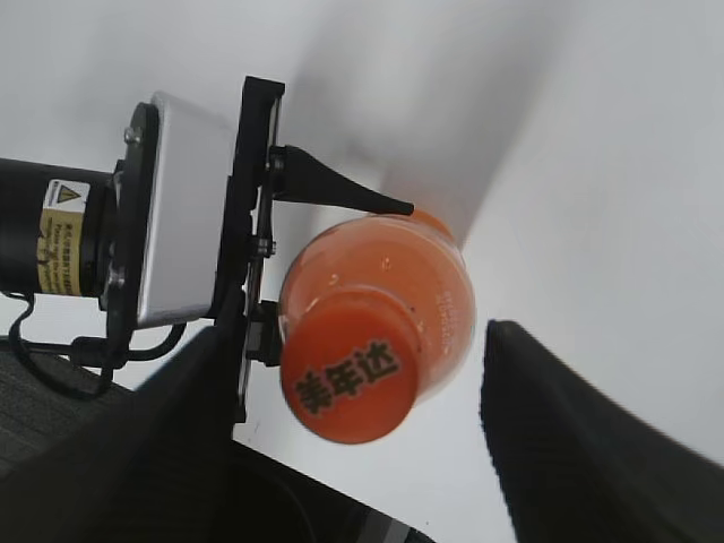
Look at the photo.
tool tip to the cap at (350, 380)	0.4 inches
